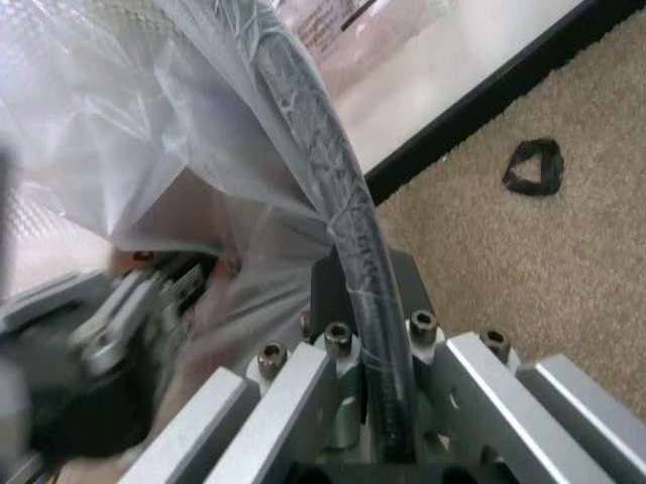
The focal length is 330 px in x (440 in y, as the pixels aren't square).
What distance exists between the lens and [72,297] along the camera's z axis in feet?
0.52

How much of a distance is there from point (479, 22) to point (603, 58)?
152 millimetres

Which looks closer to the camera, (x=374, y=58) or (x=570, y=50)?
(x=374, y=58)

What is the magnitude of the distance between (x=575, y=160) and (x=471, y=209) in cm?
11.3

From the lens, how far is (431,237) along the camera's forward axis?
440mm

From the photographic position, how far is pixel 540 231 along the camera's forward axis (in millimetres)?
360

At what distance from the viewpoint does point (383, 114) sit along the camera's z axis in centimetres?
43.1

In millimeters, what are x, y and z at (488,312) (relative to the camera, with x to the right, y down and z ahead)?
(188, 58, 364)

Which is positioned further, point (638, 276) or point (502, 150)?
point (502, 150)

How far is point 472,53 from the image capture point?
39.6 centimetres

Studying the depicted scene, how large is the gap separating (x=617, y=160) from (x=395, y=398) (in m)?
0.40

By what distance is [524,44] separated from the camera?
0.39 meters

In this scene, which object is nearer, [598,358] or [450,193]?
[598,358]

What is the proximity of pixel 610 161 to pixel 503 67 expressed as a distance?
0.468 ft

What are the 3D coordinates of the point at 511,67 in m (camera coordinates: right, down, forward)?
(0.239, -0.164, 0.406)

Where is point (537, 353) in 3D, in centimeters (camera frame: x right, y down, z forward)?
(21.6, 8.2, 32.2)

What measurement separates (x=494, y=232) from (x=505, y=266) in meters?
0.04

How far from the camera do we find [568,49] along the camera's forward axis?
0.40 meters

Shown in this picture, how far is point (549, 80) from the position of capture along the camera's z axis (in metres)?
0.41

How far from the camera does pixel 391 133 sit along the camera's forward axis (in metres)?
0.45
